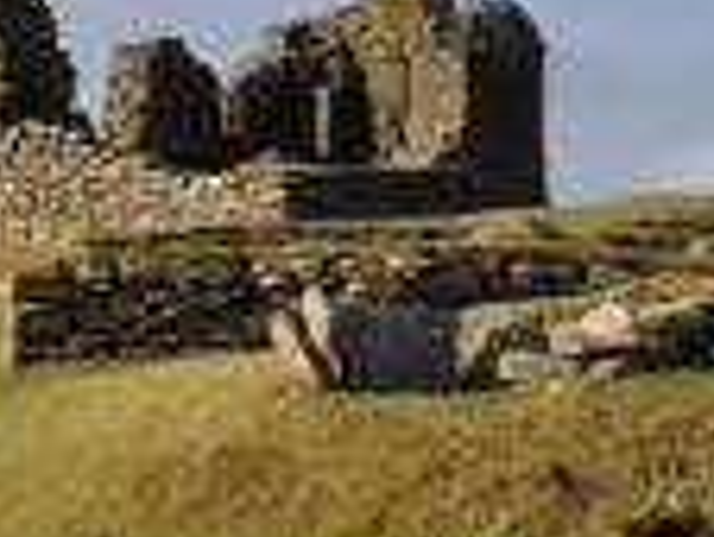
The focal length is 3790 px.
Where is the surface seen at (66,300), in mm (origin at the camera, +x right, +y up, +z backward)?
(-3437, -373, -44716)

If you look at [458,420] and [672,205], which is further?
[672,205]

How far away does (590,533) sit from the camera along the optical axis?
33.1 meters

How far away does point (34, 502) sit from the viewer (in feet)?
122

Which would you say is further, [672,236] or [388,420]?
[672,236]

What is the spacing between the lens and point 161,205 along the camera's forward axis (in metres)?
59.4

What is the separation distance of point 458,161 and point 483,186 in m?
0.69

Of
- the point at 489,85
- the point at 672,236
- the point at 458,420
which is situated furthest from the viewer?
the point at 489,85

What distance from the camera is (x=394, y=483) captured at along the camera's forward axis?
34.5m

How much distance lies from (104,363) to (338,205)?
42.7 ft

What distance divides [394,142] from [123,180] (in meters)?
5.36

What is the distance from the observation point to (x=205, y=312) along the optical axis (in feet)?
148

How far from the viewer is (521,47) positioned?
62829 mm

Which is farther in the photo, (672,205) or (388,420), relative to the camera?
(672,205)

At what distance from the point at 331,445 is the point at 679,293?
5.27 meters

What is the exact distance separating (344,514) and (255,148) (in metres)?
30.6

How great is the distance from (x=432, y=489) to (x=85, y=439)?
5.73 metres

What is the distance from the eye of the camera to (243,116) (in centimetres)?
6466

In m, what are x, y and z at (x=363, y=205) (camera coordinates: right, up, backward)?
(0.09, 0.96, -57.45)

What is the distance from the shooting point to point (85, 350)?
146ft

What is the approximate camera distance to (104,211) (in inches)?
2399

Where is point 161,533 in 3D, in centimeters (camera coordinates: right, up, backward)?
(-182, -246, -3511)

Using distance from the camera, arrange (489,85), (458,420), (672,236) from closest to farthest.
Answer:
(458,420)
(672,236)
(489,85)
